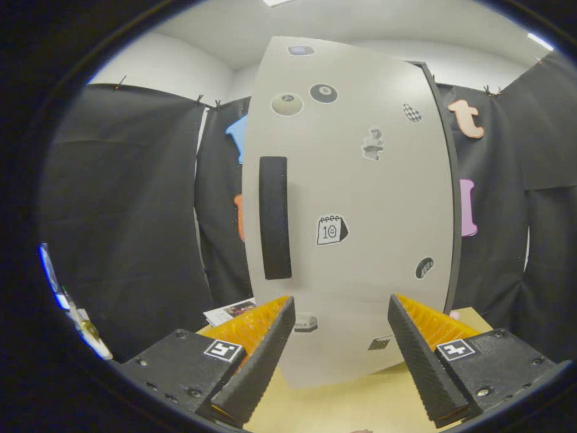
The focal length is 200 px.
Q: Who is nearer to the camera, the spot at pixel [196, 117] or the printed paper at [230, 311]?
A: the printed paper at [230, 311]
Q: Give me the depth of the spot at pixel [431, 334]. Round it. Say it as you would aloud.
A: seven centimetres
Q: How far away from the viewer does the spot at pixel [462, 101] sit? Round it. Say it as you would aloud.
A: fifty-eight centimetres
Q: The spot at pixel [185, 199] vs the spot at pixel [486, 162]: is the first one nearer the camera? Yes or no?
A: no
